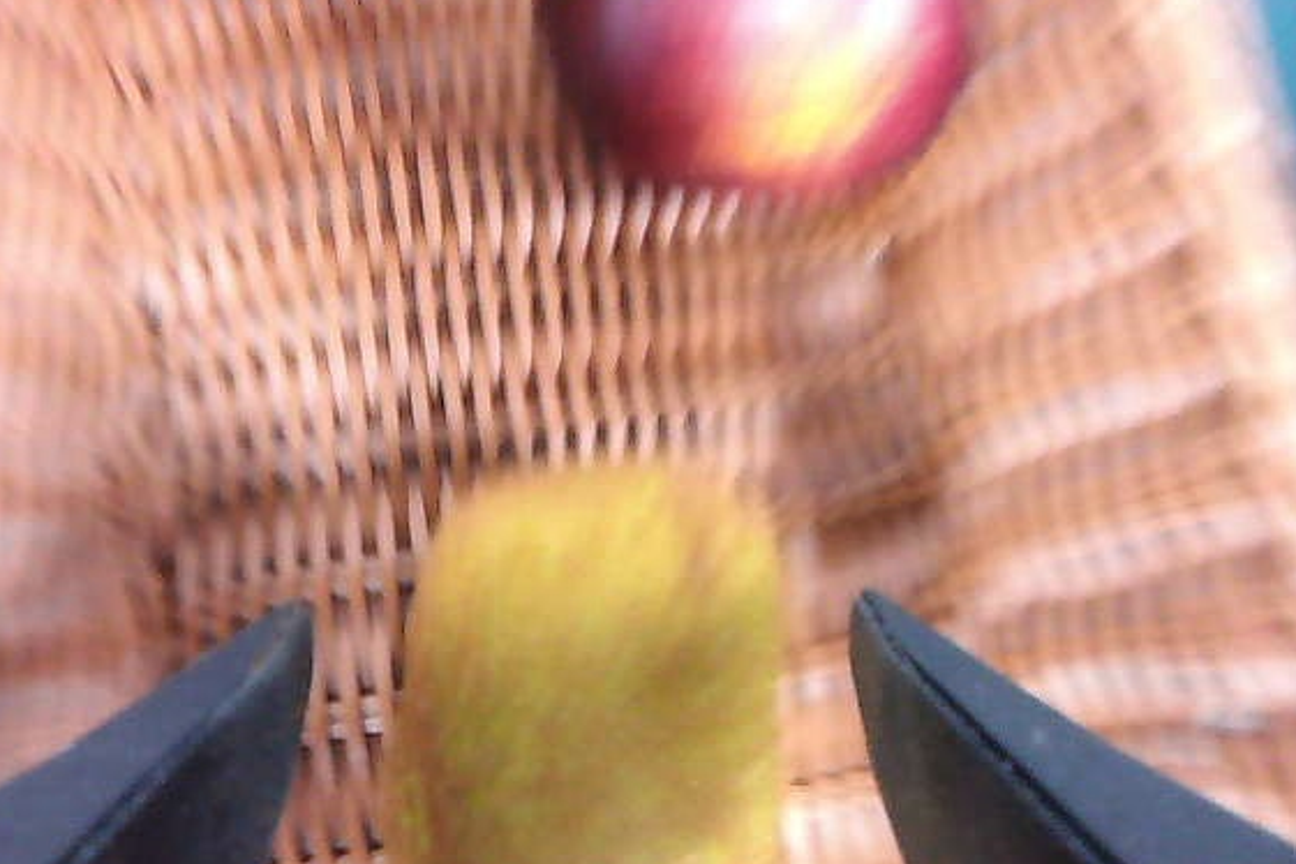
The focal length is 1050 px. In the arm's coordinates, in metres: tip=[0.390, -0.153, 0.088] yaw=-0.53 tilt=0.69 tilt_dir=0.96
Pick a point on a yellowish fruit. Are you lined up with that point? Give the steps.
Yellowish fruit: pixel (592, 698)
Where the gripper would land if lowered vertically: (592, 631)
Error right in the image ~ 0.000 m
Error up in the image ~ -0.007 m
Image right, in the arm's axes = (cos(yaw), sin(yaw)) = (cos(-0.53), sin(-0.53)) = (0.863, -0.506)
Image up, in the arm's axes = (-sin(yaw), cos(yaw)) = (0.506, 0.863)
Move = error right * image right + error up * image up = 0.000 * (0.863, -0.506) + (-0.007) * (0.506, 0.863) = (-0.004, -0.006) m
New position = tip + move = (0.390, -0.153) + (-0.004, -0.006) = (0.386, -0.159) m
Distance to move = sqrt((-0.004)**2 + (-0.006)**2) = 0.007 m
Lined up (within 0.02 m)? 0.007 < 0.02, so yes
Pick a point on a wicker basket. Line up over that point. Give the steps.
Wicker basket: pixel (294, 331)
Where the gripper would land if lowered vertically: (592, 631)
Error right in the image ~ -0.049 m
Error up in the image ~ 0.055 m
Image right, in the arm's axes = (cos(yaw), sin(yaw)) = (cos(-0.53), sin(-0.53)) = (0.863, -0.506)
Image up, in the arm's axes = (-sin(yaw), cos(yaw)) = (0.506, 0.863)
Move = error right * image right + error up * image up = -0.049 * (0.863, -0.506) + 0.055 * (0.506, 0.863) = (-0.014, 0.072) m
New position = tip + move = (0.390, -0.153) + (-0.014, 0.072) = (0.376, -0.081) m
Distance to move = sqrt((-0.014)**2 + 0.072**2) = 0.073 m
Lined up to begin with (within 0.02 m)? 0.073 >= 0.02, so no
